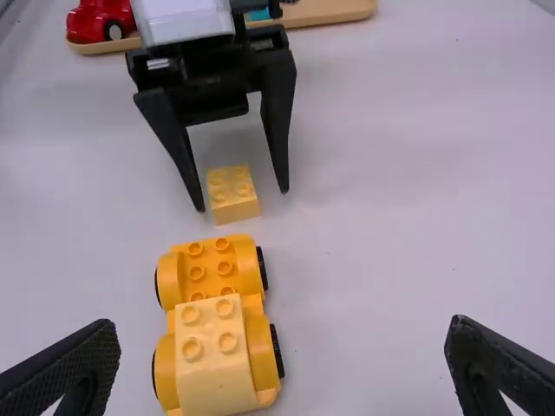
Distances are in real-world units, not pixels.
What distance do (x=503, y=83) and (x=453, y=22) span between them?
0.128 meters

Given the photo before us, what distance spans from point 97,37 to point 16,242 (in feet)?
0.860

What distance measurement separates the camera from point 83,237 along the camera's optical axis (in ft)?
0.789

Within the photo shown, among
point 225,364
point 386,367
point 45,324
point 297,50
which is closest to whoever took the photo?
point 225,364

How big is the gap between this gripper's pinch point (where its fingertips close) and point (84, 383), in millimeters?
50

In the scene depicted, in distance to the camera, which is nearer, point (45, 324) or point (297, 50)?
point (45, 324)

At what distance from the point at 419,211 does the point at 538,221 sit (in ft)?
0.262

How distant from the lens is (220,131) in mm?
303

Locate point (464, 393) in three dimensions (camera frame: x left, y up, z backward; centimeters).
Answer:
(-4.7, -4.6, -8.6)

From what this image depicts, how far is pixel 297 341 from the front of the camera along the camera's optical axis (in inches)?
7.52

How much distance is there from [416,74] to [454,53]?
6.3cm

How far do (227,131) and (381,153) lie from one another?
13.4 centimetres

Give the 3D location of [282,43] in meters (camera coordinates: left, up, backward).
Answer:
(-0.002, 0.107, -0.215)

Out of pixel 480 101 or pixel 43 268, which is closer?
pixel 43 268

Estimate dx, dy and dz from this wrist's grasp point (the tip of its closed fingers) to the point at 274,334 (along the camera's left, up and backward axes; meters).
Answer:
(0.003, -0.025, -0.071)

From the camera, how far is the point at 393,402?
170mm

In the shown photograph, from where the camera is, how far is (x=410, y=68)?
1.144ft

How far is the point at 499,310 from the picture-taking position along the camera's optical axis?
0.195 meters

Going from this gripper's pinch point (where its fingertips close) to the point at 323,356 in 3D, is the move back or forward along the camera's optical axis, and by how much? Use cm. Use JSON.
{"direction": "forward", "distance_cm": 9.0}

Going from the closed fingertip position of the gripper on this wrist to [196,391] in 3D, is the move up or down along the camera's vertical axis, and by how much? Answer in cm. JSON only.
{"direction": "down", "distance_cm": 4.2}

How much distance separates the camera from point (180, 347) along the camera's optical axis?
0.486 feet

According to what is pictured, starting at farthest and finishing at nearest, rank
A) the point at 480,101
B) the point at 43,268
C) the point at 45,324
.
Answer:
the point at 480,101
the point at 43,268
the point at 45,324

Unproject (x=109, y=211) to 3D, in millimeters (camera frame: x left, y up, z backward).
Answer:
(127, 1, -254)

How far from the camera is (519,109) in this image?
0.996ft

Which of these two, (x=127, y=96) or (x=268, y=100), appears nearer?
(x=268, y=100)

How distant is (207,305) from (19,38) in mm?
479

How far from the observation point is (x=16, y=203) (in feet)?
0.861
